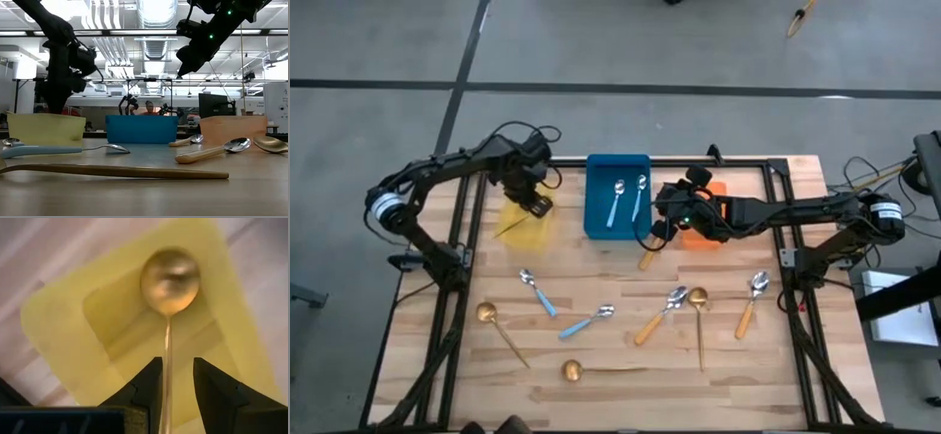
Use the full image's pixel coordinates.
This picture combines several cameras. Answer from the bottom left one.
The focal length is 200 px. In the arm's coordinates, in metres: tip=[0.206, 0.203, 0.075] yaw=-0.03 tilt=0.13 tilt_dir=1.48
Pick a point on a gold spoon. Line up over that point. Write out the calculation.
Gold spoon: pixel (170, 279)
Spot straight below the gripper: (170, 332)
Error right in the image: about -0.002 m
Error up in the image: about 0.047 m
Image right, in the arm's axes = (cos(yaw), sin(yaw)) = (cos(-0.03), sin(-0.03)) = (1.000, -0.030)
Image up, in the arm's axes = (-sin(yaw), cos(yaw)) = (0.030, 1.000)
Move = error right * image right + error up * image up = -0.002 * (1.000, -0.030) + 0.047 * (0.030, 1.000) = (-0.001, 0.047) m
Goal = tip + move = (0.206, 0.203) + (-0.001, 0.047) = (0.205, 0.250) m
Distance to move = sqrt((-0.001)^2 + 0.047^2) = 0.047 m
Lined up before the move (within 0.02 m)? 0.047 >= 0.02, so no
